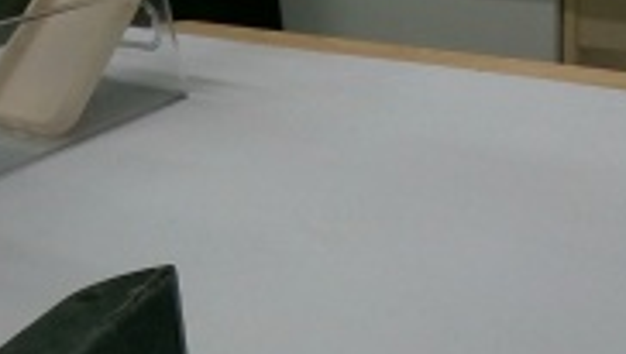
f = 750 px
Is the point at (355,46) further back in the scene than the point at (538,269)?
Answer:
Yes.
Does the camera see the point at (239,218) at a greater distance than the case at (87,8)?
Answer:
No.
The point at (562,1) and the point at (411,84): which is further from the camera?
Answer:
The point at (562,1) is the farther one.
